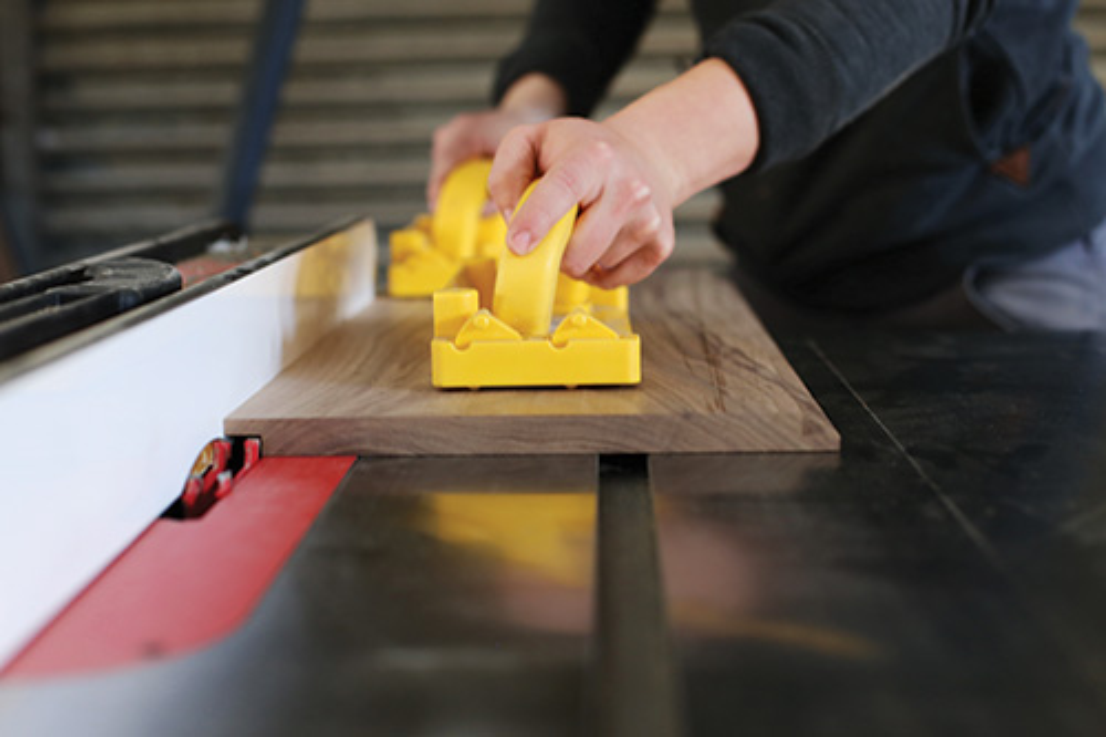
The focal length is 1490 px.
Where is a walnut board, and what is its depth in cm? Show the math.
Pixel: (655, 414)
Edges: (231, 414), (797, 379)
Apparent size = √((797 - 231)² + (414 - 379)²) = 567 px
True size ≈ 21.4 cm
Distance = focal length · true size / apparent size = 1490 · 21.4 / 567 = 56.2 cm
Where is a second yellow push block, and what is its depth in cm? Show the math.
Pixel: (534, 326)
Edges: (434, 330), (629, 324)
Apparent size = √((629 - 434)² + (330 - 324)²) = 195 px
True size ≈ 7.6 cm
Distance = focal length · true size / apparent size = 1490 · 7.6 / 195 = 58.1 cm
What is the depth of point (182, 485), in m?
0.516
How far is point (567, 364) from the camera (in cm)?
57.5
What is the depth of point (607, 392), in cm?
57.1
